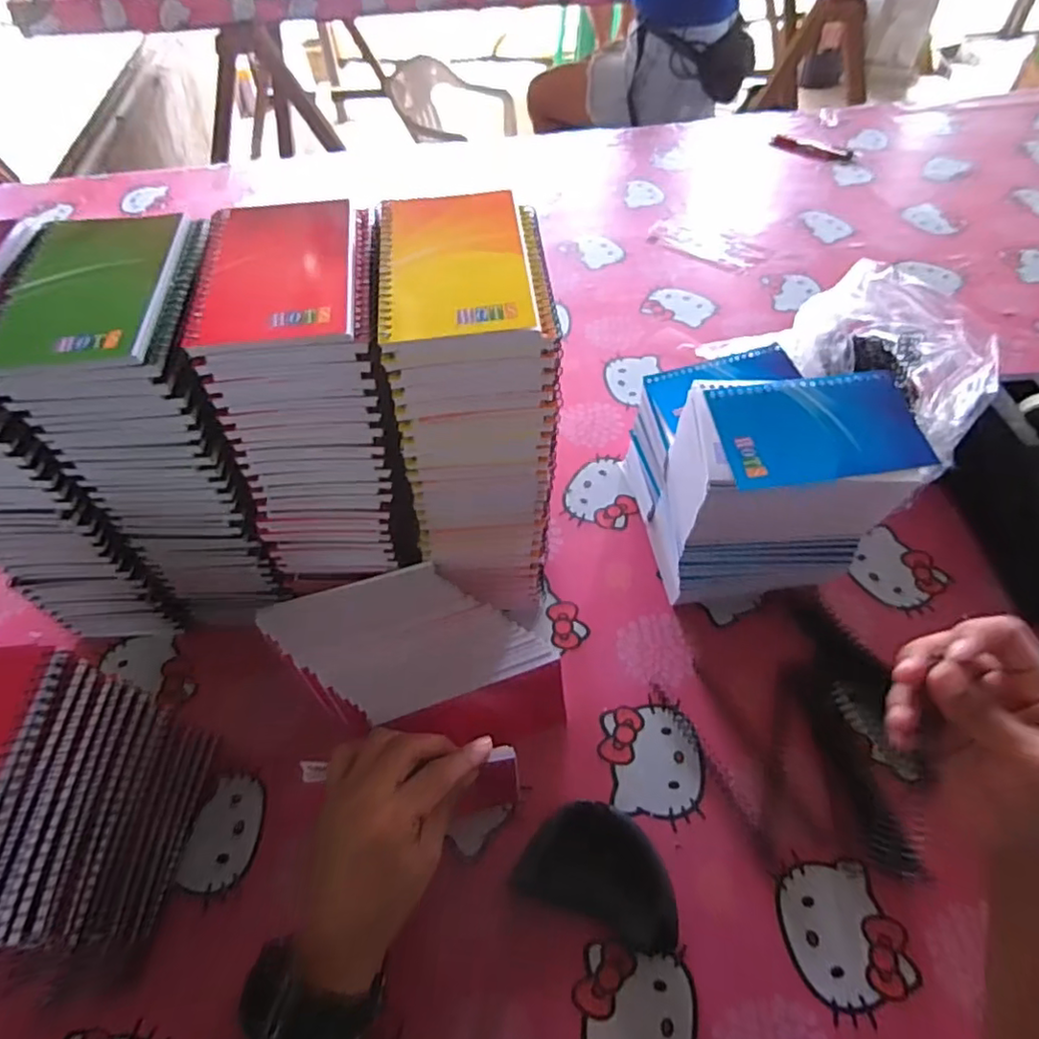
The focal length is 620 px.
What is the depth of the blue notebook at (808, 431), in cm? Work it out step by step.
Edge pixels: (720, 440), (915, 419)
Physical size ≈ 12.9 cm
Apparent size = sqrt((915 - 720)^2 + (440 - 419)^2) = 196 px
Depth = focal length * physical size / apparent size = 620 * 12.9 / 196 = 40.8 cm
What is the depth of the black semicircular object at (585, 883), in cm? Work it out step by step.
Edge pixels: (513, 866), (677, 945)
Physical size ≈ 12.0 cm
Apparent size = sqrt((677 - 513)^2 + (945 - 866)^2) = 182 px
Depth = focal length * physical size / apparent size = 620 * 12.0 / 182 = 40.9 cm
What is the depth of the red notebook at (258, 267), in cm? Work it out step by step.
Edge pixels: (188, 318), (351, 317)
Physical size ≈ 9.1 cm
Apparent size = sqrt((351 - 188)^2 + (318 - 317)^2) = 163 px
Depth = focal length * physical size / apparent size = 620 * 9.1 / 163 = 34.6 cm
